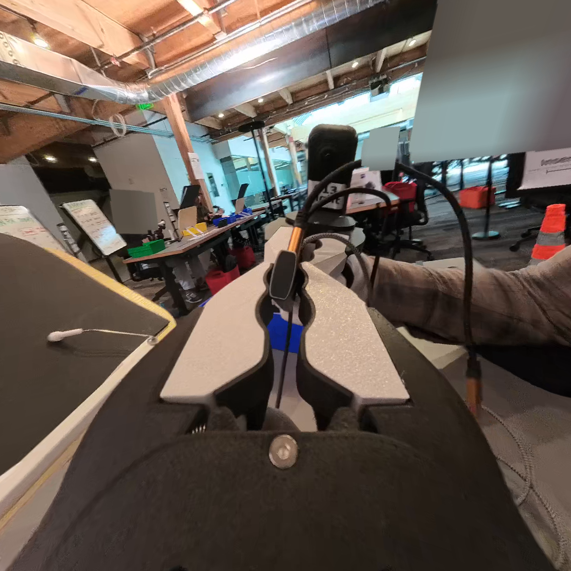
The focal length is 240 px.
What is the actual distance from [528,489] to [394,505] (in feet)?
1.037

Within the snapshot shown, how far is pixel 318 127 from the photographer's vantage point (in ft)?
0.705

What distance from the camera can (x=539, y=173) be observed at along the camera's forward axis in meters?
0.480

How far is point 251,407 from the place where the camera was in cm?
7.5

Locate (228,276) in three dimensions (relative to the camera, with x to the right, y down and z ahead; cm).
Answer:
(-66.2, -10.6, 279.8)

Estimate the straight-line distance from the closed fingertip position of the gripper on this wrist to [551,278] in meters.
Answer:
0.348

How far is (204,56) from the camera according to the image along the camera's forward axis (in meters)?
3.192

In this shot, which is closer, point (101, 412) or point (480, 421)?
point (101, 412)

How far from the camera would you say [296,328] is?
1.435 ft

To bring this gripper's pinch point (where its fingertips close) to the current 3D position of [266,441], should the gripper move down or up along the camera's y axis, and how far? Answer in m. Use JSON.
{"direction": "down", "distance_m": 0.044}

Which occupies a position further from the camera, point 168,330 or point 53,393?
point 168,330

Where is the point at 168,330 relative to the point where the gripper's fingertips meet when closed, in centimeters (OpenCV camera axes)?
(-16.3, 7.3, 19.0)

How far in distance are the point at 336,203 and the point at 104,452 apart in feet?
0.862

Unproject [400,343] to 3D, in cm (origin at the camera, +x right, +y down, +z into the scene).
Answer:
(3.7, 1.9, 7.8)

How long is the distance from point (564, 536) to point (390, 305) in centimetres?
23.0

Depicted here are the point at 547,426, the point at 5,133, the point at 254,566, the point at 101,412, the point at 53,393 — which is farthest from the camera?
the point at 5,133

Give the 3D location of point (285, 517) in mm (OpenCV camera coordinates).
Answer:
(0, 40, 41)

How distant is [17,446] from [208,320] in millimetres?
222

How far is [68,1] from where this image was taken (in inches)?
101.85

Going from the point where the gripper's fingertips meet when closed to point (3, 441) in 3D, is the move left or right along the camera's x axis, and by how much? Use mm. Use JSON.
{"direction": "left", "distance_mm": 209}

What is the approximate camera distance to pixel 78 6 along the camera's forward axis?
2.674 meters

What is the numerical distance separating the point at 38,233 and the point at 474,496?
1642mm

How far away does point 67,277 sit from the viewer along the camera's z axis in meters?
0.312

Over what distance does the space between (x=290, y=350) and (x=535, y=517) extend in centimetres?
35.2

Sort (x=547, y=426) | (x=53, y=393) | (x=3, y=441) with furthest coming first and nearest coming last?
1. (x=547, y=426)
2. (x=53, y=393)
3. (x=3, y=441)

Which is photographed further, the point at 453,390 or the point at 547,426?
the point at 547,426

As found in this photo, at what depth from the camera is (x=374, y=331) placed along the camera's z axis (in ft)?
0.270
